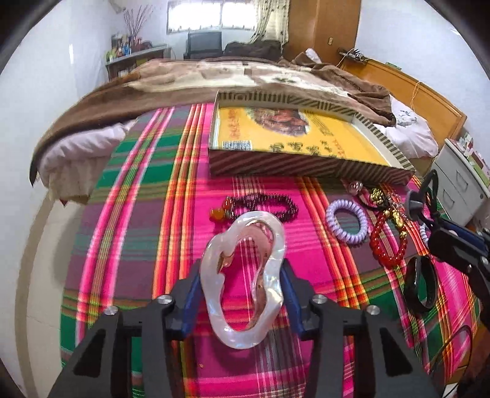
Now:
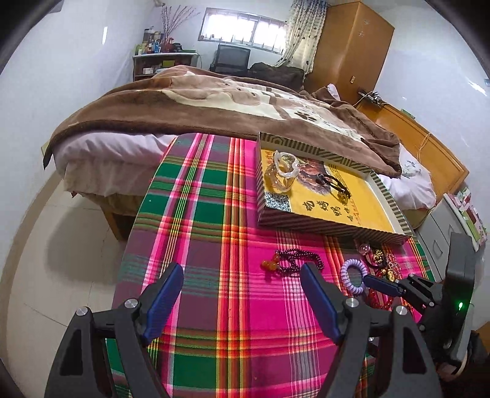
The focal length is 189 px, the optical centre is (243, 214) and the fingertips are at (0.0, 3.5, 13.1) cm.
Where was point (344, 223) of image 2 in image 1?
[319, 156]
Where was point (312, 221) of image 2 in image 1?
[275, 157]
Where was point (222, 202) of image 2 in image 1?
[172, 161]
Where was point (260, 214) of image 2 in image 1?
[208, 161]
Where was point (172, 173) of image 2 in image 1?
[127, 147]
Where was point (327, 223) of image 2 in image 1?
[296, 156]
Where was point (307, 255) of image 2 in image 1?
[273, 199]
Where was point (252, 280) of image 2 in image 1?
[197, 235]
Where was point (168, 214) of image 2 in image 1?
[117, 185]
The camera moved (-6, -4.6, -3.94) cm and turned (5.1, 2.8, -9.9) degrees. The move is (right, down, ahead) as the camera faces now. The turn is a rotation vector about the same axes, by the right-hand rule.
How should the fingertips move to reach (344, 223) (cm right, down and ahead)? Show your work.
Match in image 1: (319, 156)
Lens distortion: too large to triangulate
Depth by eye ≈ 23.4 cm
Right of the camera ≈ 14.0 cm
Down from the camera ≈ 1.3 cm
Offset = (right, down, depth) - fingertips = (14.0, 1.3, 23.4) - (0.0, 3.5, 13.1) = (14.0, -2.2, 10.3) cm
Between the fingers? no
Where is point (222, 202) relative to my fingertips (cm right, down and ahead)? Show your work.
Match in image 1: (172, 161)
Lens distortion: too large to triangulate
Depth by eye ≈ 26.0 cm
Right of the camera = (x - centre x) * depth / focal length = (222 - 243) * 26.0 / 189 = -2.9 cm
Down from the camera = (y - centre y) * depth / focal length = (202 - 214) * 26.0 / 189 = -1.7 cm
Offset = (right, down, depth) - fingertips = (-2.9, -1.7, 26.0) - (0.0, 3.5, 13.1) = (-2.9, -5.2, 12.9) cm
Between the fingers? no
